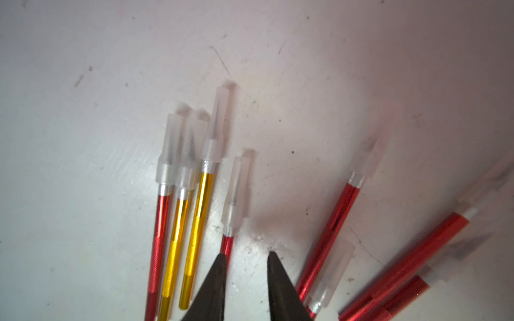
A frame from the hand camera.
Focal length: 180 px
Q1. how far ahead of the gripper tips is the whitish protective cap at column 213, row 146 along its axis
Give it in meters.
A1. Still 0.043 m.

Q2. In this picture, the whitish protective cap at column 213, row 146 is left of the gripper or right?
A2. From what I can see, left.

